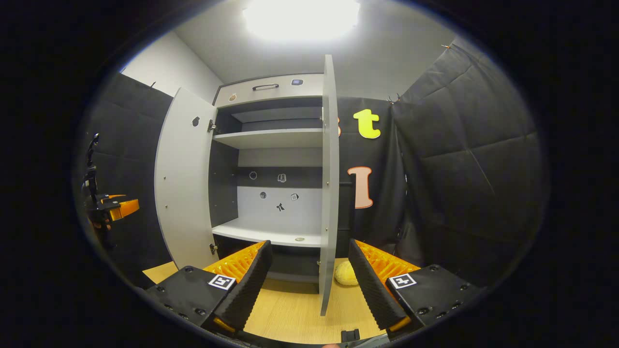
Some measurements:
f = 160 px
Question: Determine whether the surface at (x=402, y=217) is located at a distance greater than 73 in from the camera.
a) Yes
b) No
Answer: b

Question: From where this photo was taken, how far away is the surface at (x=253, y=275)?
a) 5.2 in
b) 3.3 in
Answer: b

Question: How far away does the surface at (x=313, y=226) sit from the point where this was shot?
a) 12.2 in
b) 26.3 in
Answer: b

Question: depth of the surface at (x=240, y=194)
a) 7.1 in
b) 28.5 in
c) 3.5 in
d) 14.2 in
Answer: b

